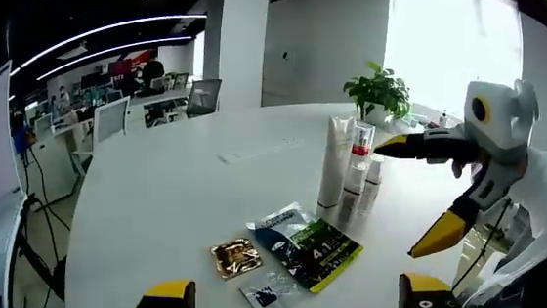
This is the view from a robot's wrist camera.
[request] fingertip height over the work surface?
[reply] I'd estimate 0.132 m.
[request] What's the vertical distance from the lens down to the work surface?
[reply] The camera is at 0.240 m.
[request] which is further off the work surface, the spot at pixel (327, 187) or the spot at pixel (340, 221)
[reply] It's the spot at pixel (327, 187).
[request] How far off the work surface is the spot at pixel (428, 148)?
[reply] Its height is 0.183 m.
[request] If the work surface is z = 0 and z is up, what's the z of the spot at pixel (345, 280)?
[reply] Its height is 0.000 m.
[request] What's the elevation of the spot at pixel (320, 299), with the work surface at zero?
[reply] Its height is 0.000 m.
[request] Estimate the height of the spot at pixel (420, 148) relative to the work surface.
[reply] It's 0.179 m up.
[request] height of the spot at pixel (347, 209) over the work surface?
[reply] Its height is 0.049 m.
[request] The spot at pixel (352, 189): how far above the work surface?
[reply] Its height is 0.085 m.
